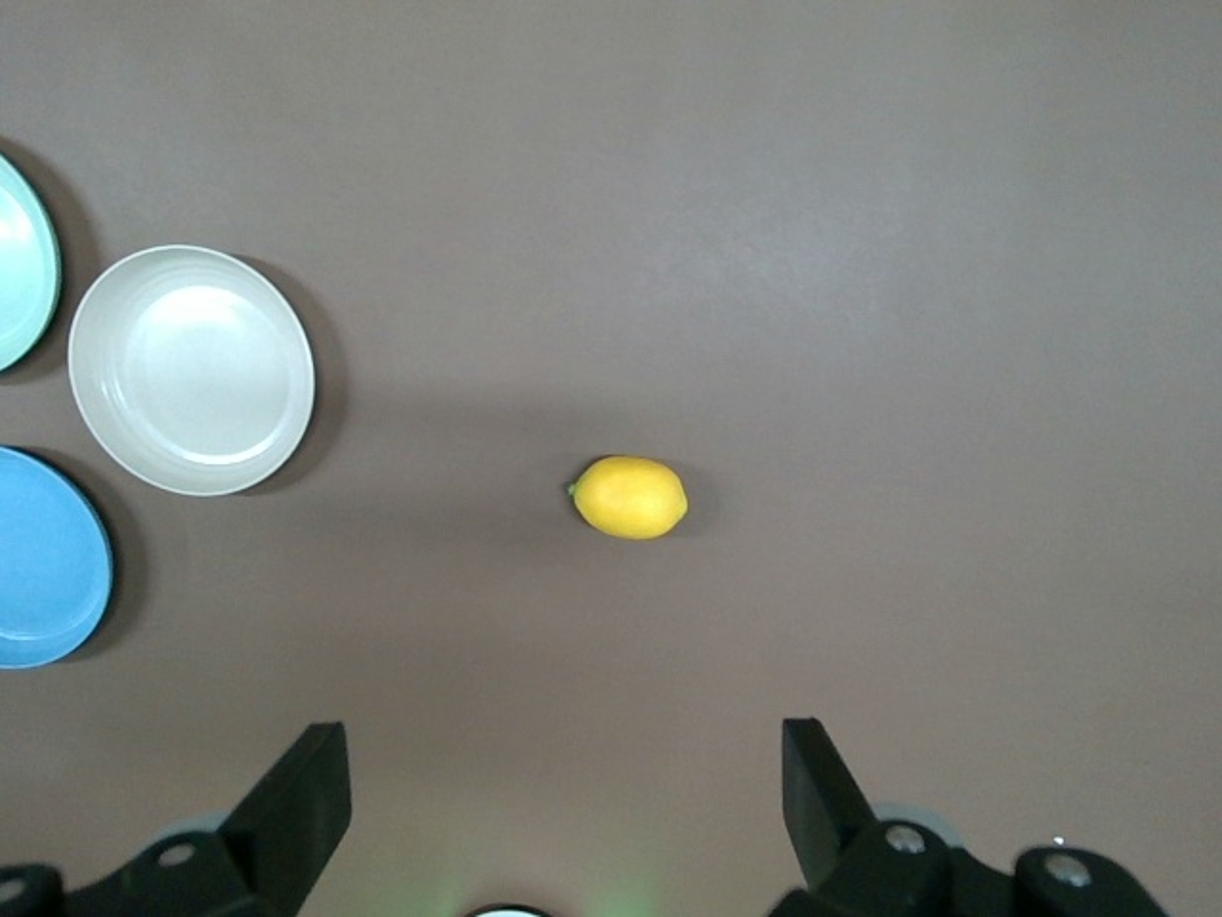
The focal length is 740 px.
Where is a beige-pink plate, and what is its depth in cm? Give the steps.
Position in the image: (193, 369)
Edges: (191, 247), (191, 495)
Size in the image = 495 − 247 = 248 px
Actual size ≈ 19.9 cm
Depth = focal length × actual size / size in the image = 740 × 19.9 / 248 = 59.4 cm
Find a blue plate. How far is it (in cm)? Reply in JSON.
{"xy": [44, 558], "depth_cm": 63.1}
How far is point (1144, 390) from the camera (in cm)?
57.7
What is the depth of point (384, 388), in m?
0.603
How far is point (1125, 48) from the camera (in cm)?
53.2
